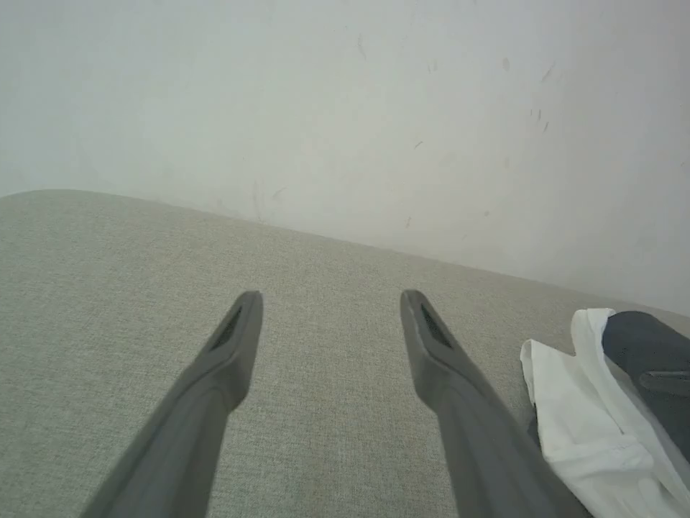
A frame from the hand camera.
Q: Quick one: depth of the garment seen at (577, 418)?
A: Approximately 23.4 cm
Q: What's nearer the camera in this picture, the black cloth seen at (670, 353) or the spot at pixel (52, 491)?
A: The spot at pixel (52, 491)
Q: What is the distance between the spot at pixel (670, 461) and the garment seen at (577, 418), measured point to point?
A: Approximately 5.1 cm
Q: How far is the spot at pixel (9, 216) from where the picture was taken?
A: Approximately 35.9 cm
